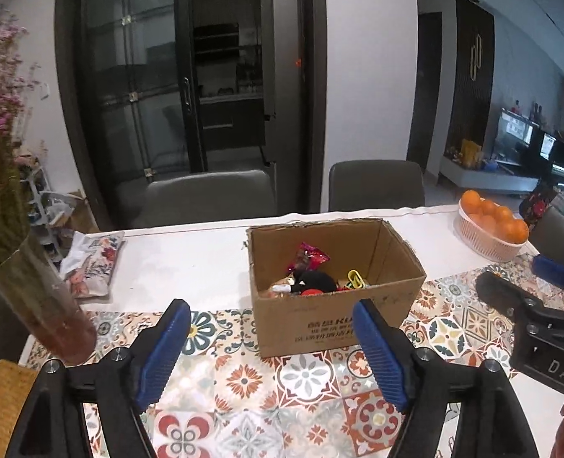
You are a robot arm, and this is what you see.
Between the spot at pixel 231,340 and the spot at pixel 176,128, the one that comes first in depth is the spot at pixel 231,340.
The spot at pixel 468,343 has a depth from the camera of 36.1 centimetres.
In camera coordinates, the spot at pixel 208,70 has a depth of 291.7 centimetres.
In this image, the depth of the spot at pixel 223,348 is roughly 38.6 centimetres.
